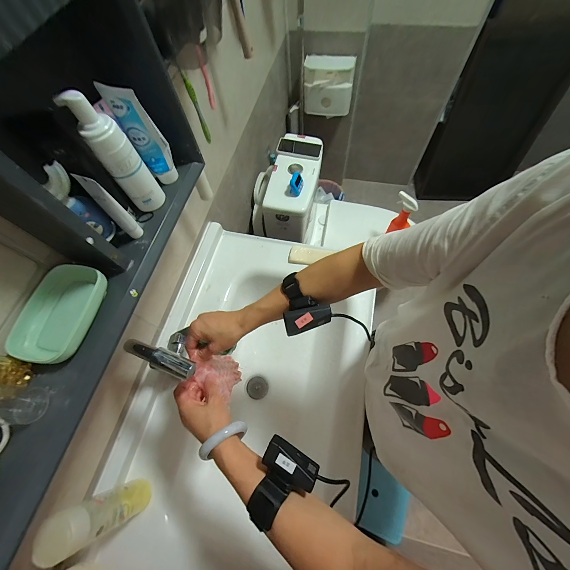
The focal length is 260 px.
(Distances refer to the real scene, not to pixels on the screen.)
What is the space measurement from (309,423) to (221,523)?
28.8 cm

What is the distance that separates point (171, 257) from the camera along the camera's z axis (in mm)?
639

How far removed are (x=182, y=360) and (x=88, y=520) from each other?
27.4 centimetres

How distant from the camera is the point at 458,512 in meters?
0.265

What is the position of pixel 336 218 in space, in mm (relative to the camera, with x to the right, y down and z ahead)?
(251, -325, 1285)

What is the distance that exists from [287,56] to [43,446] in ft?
4.845

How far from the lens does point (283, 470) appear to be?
1.067 feet

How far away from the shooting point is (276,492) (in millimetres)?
323

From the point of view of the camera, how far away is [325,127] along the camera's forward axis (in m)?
1.461

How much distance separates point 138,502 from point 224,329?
16.43 inches

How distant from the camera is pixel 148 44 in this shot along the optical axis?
0.320 metres

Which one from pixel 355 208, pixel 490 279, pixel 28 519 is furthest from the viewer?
pixel 355 208

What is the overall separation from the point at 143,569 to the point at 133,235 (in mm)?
605

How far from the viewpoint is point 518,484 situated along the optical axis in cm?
20.4

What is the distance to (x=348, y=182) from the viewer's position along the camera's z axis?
6.220 feet

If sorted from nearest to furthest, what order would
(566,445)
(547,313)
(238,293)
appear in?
1. (566,445)
2. (547,313)
3. (238,293)

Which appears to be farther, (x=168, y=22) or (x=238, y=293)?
(x=238, y=293)

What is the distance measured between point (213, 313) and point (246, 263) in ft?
1.077

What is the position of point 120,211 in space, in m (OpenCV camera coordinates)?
(-0.220, -0.098, 0.353)

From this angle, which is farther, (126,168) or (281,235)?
(281,235)

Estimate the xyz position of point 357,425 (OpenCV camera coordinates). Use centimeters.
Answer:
(19.2, 37.2, 70.0)

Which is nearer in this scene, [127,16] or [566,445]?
[566,445]

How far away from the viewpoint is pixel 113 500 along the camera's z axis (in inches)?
17.87
